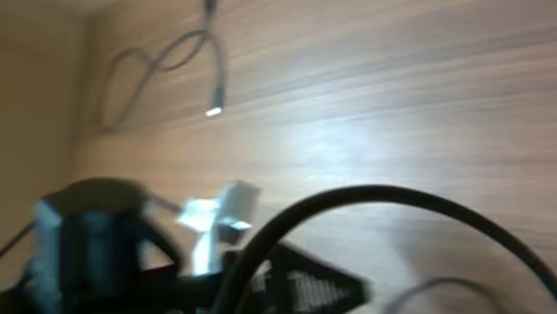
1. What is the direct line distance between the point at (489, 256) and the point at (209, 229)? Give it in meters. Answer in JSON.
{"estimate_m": 0.244}
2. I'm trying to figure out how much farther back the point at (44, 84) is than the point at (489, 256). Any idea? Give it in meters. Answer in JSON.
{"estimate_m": 0.468}
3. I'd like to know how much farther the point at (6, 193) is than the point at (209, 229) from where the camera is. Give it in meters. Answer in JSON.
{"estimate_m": 0.494}
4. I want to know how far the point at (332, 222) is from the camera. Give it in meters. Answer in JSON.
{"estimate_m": 0.546}
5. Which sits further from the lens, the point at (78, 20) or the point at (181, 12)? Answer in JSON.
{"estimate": "point at (78, 20)"}
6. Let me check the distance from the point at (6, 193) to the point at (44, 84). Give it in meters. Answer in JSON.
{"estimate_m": 0.230}
